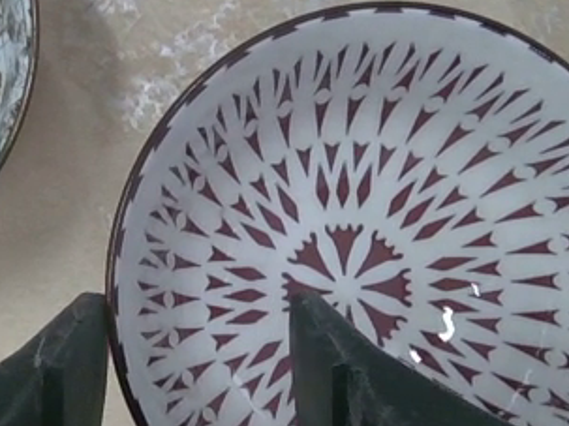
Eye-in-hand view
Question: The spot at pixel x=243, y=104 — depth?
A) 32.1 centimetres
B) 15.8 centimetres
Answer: B

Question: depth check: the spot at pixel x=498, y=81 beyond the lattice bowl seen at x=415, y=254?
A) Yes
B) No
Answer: B

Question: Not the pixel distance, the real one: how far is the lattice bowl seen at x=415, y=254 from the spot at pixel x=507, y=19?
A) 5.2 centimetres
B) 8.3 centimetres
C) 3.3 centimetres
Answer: B

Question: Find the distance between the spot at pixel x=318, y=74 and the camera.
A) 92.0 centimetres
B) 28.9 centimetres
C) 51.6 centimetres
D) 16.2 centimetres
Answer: D

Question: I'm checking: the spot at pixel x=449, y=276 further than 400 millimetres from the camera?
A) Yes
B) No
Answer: B

